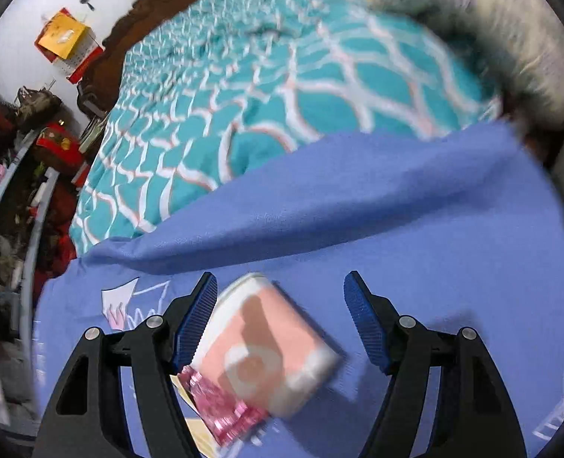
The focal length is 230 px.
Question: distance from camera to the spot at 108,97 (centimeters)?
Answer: 115.6 cm.

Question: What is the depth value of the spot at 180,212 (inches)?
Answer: 8.1 in.

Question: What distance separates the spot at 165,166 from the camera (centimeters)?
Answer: 28.5 cm.

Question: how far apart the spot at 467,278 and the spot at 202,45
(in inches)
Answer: 41.4 in.

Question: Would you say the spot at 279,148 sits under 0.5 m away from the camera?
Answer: Yes.

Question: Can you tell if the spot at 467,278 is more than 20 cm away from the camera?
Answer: No.

